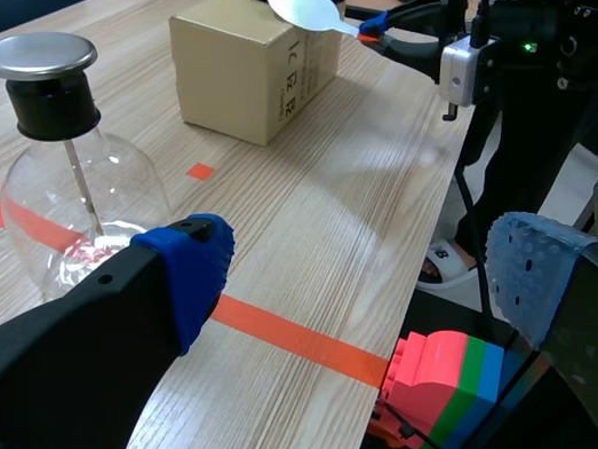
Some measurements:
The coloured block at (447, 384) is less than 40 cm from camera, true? yes
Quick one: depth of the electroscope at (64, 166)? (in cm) 24.9
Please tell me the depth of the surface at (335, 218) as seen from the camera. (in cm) 36.6
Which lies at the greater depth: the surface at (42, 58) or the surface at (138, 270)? surface at (42, 58)
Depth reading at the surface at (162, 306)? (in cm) 10.0
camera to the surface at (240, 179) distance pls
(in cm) 39.8
